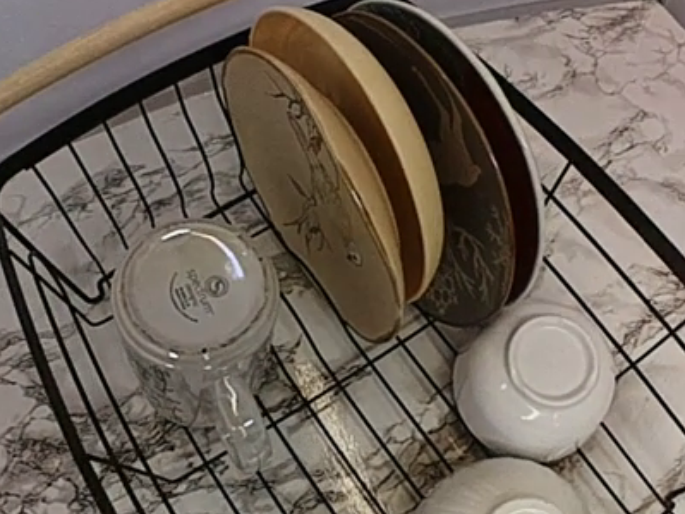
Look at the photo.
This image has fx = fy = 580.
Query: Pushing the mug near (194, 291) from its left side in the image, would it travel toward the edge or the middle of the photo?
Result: the middle
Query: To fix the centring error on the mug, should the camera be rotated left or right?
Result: left
